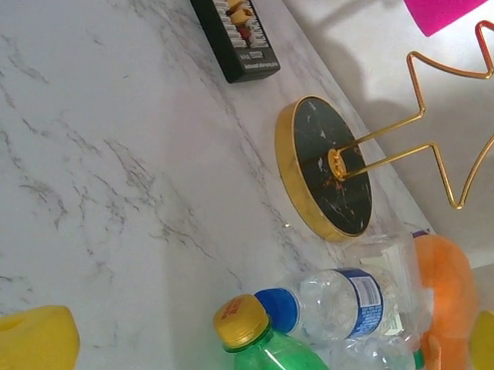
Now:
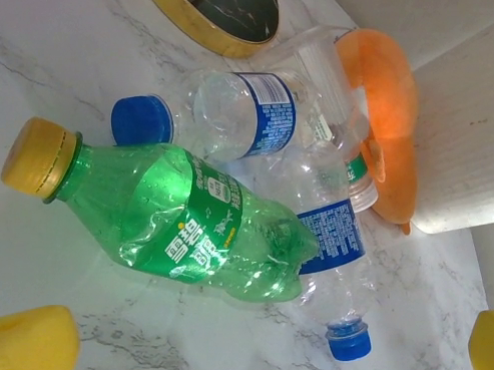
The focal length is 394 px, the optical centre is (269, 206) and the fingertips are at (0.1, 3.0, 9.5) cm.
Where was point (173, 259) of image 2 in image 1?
out of view
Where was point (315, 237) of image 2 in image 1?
out of view
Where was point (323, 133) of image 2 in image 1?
[394, 324]
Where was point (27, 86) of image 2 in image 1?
[202, 257]
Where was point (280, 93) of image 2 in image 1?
[375, 296]
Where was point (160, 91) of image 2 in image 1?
[282, 271]
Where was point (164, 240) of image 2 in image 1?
out of view
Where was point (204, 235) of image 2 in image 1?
out of view
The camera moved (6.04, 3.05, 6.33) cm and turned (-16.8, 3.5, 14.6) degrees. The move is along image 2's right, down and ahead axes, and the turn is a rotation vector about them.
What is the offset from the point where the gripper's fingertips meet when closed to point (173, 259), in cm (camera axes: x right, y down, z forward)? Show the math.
Same point in image 1: out of view, so can't triangulate
Depth ≈ 17.3 cm
Right of the camera = (x - centre x) * depth / focal length = (173 - 269) * 17.3 / 394 = -4.2 cm
Down from the camera = (y - centre y) * depth / focal length = (259 - 206) * 17.3 / 394 = 2.3 cm
Offset = (right, down, depth) - fingertips = (-4.2, 2.3, 17.3) - (0.1, 3.0, 9.5) = (-4.3, -0.7, 7.8) cm
Between the fingers? no
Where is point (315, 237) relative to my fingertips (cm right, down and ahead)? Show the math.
Same point in image 1: out of view, so can't triangulate
Depth ≈ 24.6 cm
Right of the camera = (x - centre x) * depth / focal length = (315 - 269) * 24.6 / 394 = 2.9 cm
Down from the camera = (y - centre y) * depth / focal length = (237 - 206) * 24.6 / 394 = 1.9 cm
Offset = (right, down, depth) - fingertips = (2.9, 1.9, 24.6) - (0.1, 3.0, 9.5) = (2.8, -1.1, 15.1) cm
Between the fingers? no
